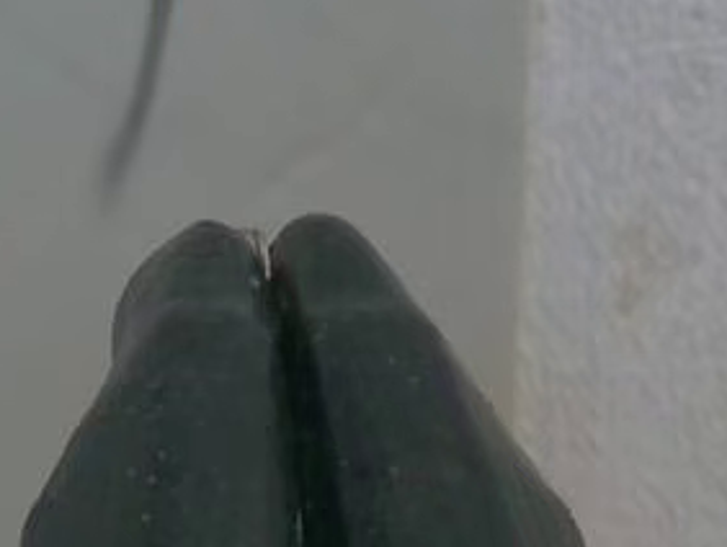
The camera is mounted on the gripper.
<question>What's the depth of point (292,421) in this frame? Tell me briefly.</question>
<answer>The camera sees point (292,421) at a depth of 70 mm.</answer>
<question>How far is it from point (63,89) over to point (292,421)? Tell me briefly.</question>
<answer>The distance of point (63,89) from point (292,421) is about 146 mm.</answer>
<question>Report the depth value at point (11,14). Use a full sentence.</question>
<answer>From the viewpoint of this photo, point (11,14) is 196 mm away.</answer>
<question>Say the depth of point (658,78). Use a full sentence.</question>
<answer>From where the picture was taken, point (658,78) is about 175 mm away.</answer>
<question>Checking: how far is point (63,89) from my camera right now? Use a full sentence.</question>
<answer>From where the picture was taken, point (63,89) is about 197 mm away.</answer>
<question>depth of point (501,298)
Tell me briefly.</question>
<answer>The depth at point (501,298) is 190 mm.</answer>
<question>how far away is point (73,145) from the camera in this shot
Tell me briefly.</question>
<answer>Along the camera's viewing axis, point (73,145) is 200 mm out.</answer>
